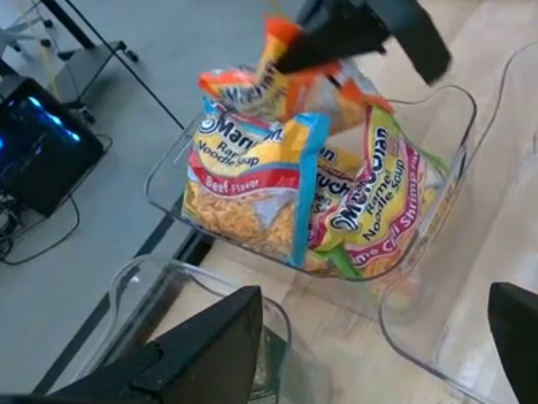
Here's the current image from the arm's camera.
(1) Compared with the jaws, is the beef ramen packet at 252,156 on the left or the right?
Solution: For the beef ramen packet at 252,156, it's left.
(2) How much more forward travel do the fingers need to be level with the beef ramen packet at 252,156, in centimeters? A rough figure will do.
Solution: Something like 24 centimeters.
